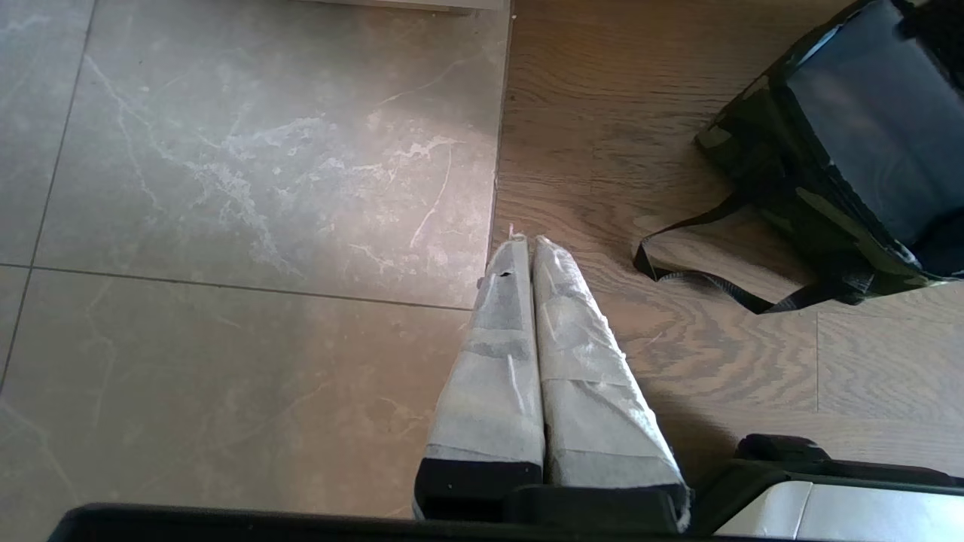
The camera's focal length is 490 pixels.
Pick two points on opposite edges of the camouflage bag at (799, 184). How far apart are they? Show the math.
Real size ≈ 30.4 cm
Endpoints: (799, 41), (799, 308)
Apparent size = 308 − 41 = 267 px
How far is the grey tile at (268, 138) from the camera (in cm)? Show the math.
Real size ≈ 59.4 cm
Endpoints: (71, 119), (495, 160)
Apparent size = √((495 − 71)² + (160 − 119)²) = 426 px
Depth = focal length × real size ÷ apparent size = 490 × 59.4 ÷ 426 = 68.3 cm
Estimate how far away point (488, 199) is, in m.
0.655
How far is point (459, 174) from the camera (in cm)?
66.1
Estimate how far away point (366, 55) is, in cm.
69.0
